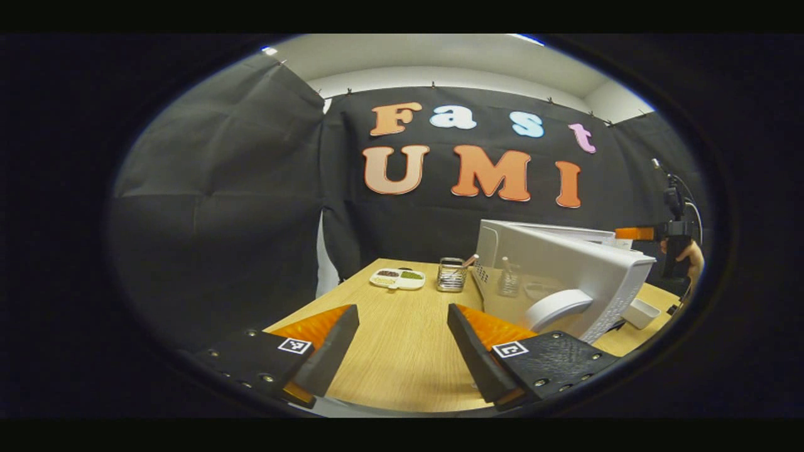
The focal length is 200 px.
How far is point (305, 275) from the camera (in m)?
0.962
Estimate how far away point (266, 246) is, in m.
0.714
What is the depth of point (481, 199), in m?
0.829
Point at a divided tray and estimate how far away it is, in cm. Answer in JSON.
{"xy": [397, 278], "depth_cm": 62.7}
